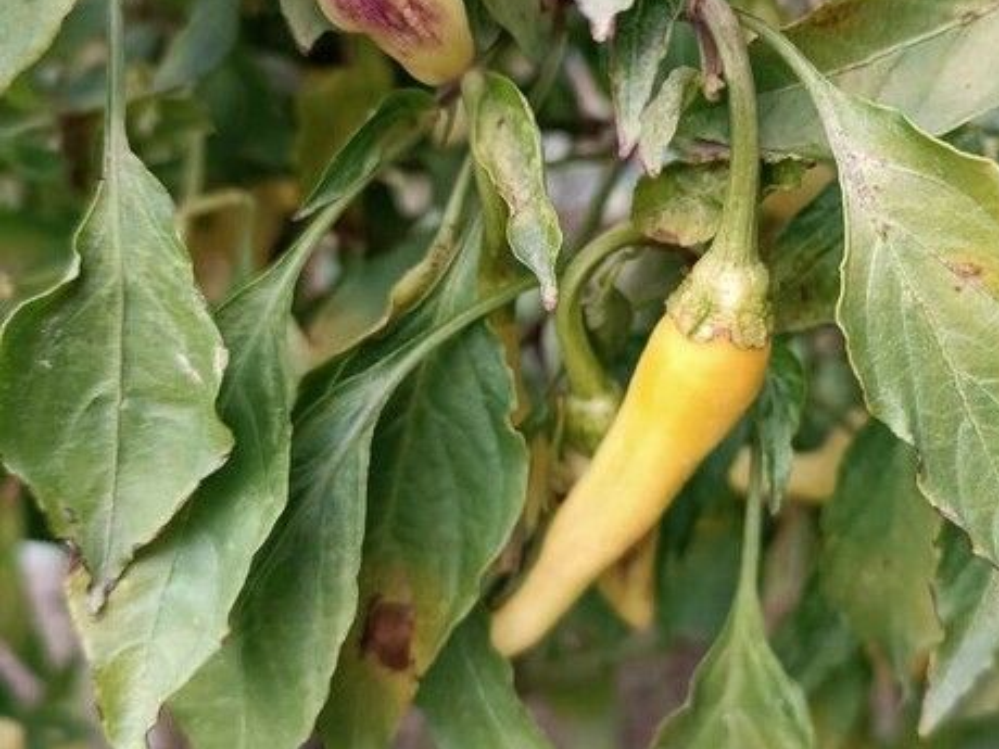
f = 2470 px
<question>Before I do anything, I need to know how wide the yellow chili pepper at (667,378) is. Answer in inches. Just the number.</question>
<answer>0.6</answer>
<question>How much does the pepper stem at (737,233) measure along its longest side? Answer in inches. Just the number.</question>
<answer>1.7</answer>
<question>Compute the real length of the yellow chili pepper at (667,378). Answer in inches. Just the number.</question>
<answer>3.6</answer>
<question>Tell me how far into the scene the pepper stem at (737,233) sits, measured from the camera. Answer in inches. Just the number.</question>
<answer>12.7</answer>
